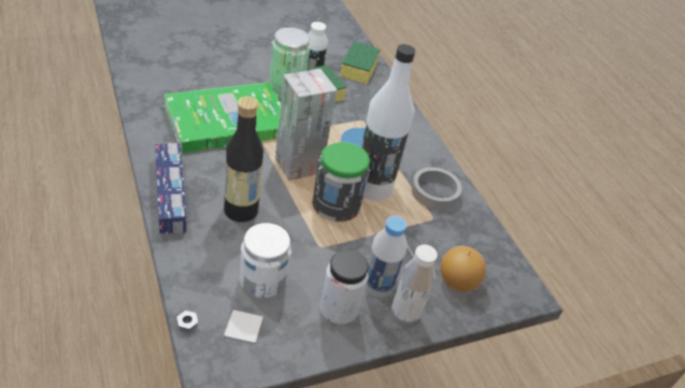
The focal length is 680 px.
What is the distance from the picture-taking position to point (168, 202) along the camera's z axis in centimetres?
111.1

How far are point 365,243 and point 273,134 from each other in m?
0.30

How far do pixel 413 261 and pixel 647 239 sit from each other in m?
1.87

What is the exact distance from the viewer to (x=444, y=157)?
136.1 centimetres

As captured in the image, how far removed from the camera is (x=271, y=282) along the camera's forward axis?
3.338 feet

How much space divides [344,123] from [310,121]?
0.24 meters

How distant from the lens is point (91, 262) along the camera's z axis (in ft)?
6.81

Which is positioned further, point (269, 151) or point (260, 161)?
point (269, 151)

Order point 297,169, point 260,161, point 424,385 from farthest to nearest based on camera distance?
point 424,385 > point 297,169 > point 260,161

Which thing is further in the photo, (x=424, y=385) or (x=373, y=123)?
(x=424, y=385)

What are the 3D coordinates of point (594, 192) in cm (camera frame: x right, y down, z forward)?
(99.8, -0.4, 267.2)

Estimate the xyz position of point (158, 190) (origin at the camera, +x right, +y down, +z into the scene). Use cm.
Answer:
(-30.6, -0.6, 112.7)

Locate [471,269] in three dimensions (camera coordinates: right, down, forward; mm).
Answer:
(204, 119, 1069)

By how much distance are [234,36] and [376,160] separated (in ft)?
1.96

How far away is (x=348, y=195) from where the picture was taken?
113.5 cm

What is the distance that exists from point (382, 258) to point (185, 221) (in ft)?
1.08

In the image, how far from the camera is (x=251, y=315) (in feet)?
3.34

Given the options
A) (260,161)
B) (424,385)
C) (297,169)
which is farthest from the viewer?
(424,385)

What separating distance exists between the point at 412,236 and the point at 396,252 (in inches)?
7.16

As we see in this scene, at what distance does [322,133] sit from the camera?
1.20m

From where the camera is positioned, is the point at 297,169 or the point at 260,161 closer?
the point at 260,161

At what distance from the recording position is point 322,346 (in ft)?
3.28

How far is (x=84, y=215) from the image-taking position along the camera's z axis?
86.86 inches
